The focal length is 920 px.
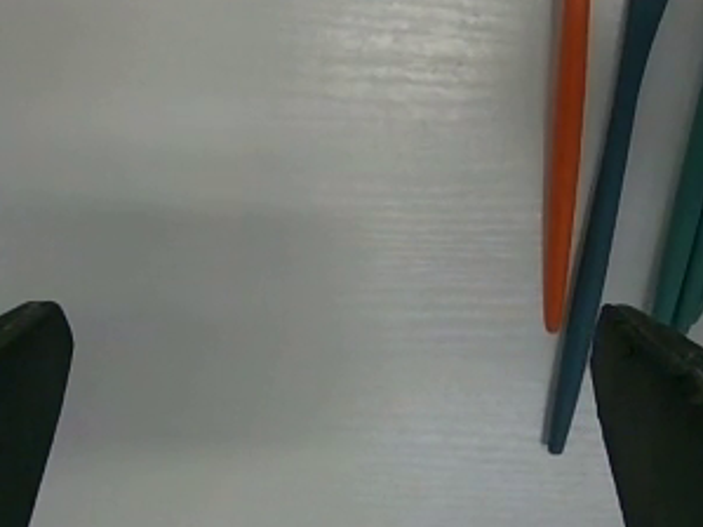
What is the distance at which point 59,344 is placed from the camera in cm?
15.2

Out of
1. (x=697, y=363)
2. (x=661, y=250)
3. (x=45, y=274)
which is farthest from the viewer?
(x=661, y=250)

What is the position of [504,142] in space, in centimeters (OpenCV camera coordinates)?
(4.5, -3.5, 26.7)

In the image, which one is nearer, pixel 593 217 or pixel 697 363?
pixel 697 363

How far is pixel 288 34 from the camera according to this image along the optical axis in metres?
0.253

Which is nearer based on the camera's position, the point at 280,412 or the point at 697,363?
the point at 697,363

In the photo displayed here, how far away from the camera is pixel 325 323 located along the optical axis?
0.271 meters

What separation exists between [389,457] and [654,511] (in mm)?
166

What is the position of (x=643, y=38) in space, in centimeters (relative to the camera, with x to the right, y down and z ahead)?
(8.5, -6.5, 26.3)

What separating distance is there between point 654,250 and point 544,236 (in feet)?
0.118

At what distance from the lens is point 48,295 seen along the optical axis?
25.9 cm

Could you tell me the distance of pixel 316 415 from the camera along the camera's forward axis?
277 mm

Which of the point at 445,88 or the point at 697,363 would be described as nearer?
the point at 697,363

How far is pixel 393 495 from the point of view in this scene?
285 mm

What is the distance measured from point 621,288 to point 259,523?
0.430 feet

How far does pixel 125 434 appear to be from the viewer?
0.887 ft

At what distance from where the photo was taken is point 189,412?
271 mm

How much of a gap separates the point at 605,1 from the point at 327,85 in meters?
0.084

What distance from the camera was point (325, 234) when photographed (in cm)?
26.6

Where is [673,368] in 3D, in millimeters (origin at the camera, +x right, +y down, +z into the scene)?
(40, 13, 114)

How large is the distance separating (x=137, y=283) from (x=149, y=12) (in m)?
0.075

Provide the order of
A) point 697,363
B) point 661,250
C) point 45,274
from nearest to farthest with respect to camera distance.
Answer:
point 697,363 → point 45,274 → point 661,250
